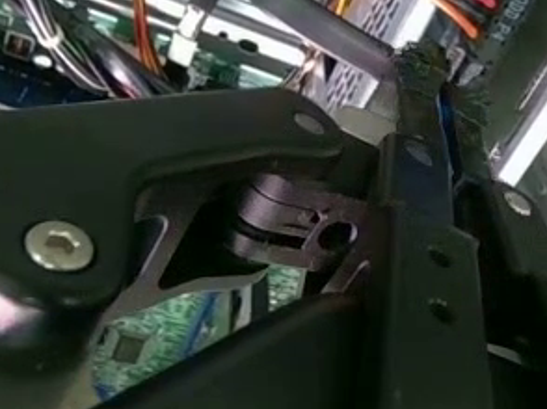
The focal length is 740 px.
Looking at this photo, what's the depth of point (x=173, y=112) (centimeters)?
Approximately 10.1cm.
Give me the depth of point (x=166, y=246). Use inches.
4.0in or so.
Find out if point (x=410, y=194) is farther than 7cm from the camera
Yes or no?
yes
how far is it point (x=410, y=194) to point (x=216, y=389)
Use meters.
Looks like 0.046m.
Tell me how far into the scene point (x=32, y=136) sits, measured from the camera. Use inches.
It's about 3.4in away.
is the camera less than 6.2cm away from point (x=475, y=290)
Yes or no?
no
